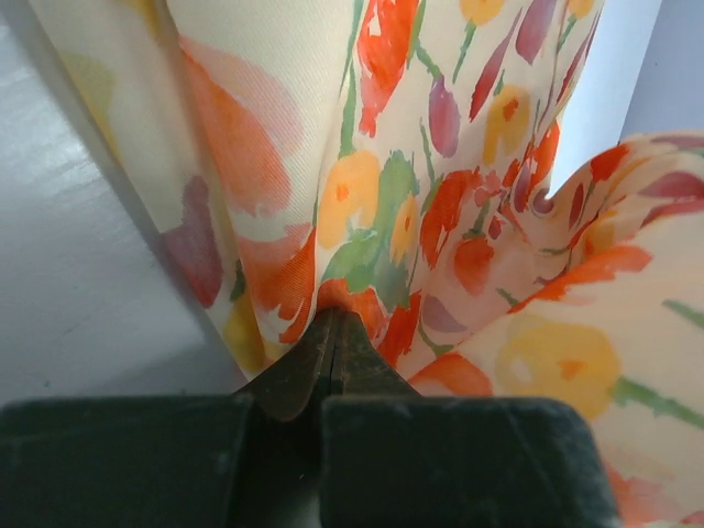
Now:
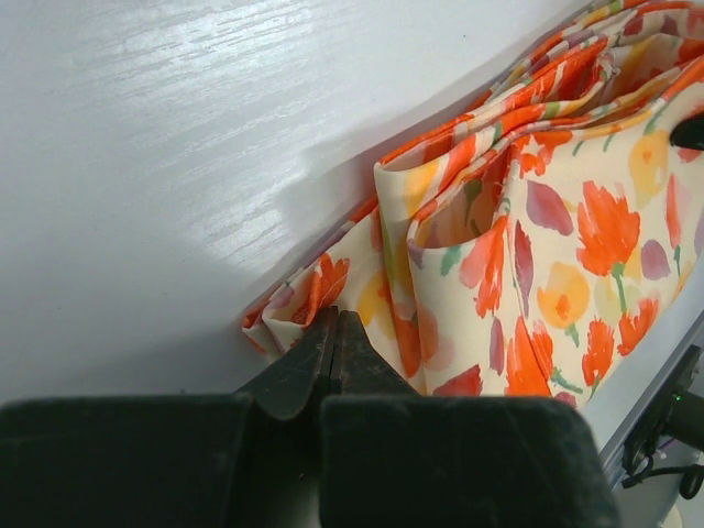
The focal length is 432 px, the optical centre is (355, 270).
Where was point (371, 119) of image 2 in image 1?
out of view
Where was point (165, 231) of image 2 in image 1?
out of view
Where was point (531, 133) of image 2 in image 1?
out of view
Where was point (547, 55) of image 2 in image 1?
out of view
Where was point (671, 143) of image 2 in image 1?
out of view
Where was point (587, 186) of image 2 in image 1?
out of view
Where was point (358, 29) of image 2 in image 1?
out of view
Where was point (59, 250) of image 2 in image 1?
out of view
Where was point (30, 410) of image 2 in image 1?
on the gripper
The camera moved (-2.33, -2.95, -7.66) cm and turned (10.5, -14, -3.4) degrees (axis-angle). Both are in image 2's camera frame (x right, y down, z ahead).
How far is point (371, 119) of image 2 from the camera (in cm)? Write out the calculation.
In image 1: out of view, so can't triangulate
Depth: about 13.6 cm
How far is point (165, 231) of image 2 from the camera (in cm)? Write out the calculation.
In image 1: out of view, so can't triangulate
Depth: about 10.8 cm
